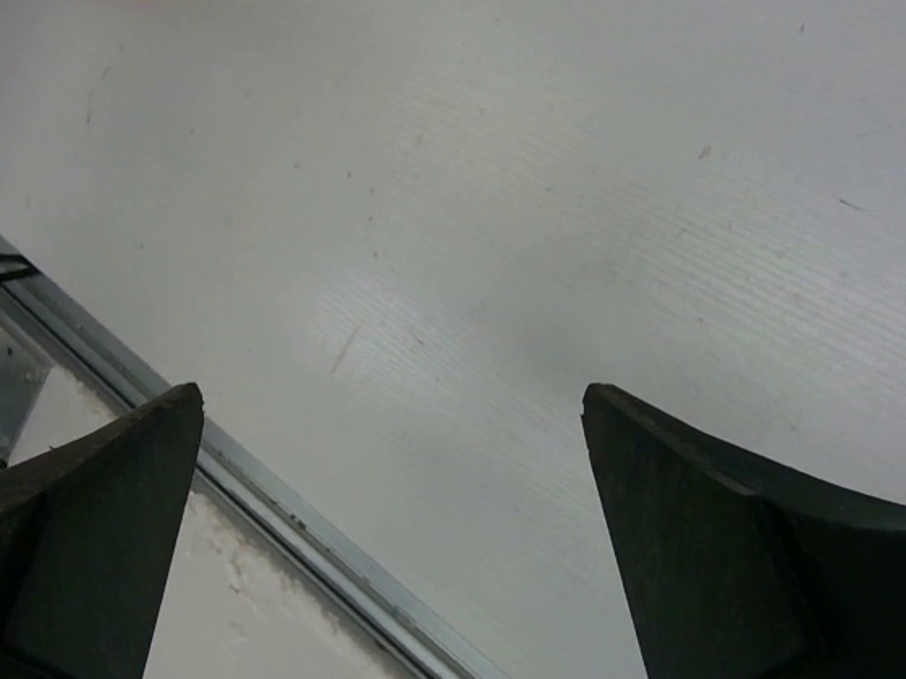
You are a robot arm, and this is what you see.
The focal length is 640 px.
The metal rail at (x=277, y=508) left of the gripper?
yes
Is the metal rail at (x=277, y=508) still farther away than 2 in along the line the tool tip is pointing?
yes
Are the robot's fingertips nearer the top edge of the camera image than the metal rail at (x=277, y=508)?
yes
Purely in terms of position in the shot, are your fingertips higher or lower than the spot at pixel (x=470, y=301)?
lower
